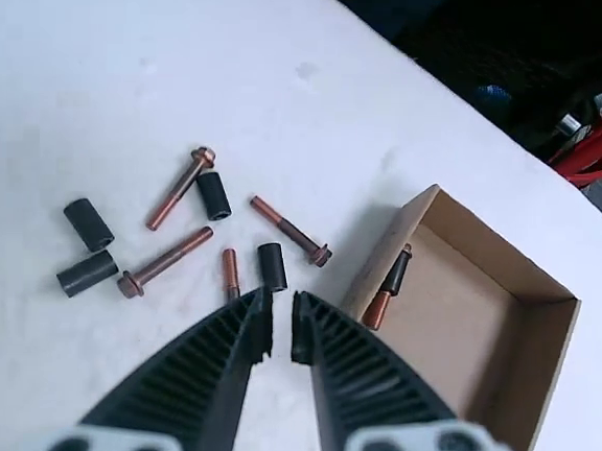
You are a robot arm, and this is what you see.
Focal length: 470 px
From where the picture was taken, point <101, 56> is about 35.4 cm away.
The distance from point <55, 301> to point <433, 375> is 26.9 cm.
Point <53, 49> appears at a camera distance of 34.4 cm.
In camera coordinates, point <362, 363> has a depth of 10.0 cm.
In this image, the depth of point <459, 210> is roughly 36.5 cm.
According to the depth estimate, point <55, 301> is 29.2 cm from the camera.
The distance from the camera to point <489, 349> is 38.2 cm.
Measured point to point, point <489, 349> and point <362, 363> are 32.3 cm apart.
